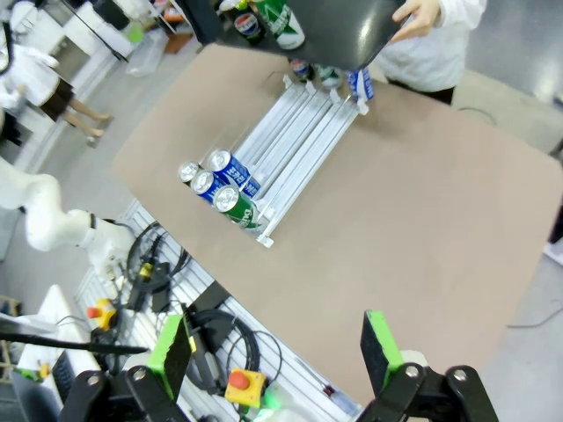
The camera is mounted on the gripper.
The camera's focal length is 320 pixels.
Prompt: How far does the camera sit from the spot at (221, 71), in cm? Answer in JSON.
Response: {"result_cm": 94.6}

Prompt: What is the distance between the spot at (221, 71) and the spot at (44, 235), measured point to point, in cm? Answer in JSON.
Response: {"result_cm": 72.8}

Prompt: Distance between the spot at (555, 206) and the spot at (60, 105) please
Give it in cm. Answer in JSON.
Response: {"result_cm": 349.3}

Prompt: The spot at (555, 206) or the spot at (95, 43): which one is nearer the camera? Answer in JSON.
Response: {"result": "spot at (555, 206)"}

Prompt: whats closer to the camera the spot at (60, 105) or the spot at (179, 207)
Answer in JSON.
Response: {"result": "spot at (179, 207)"}

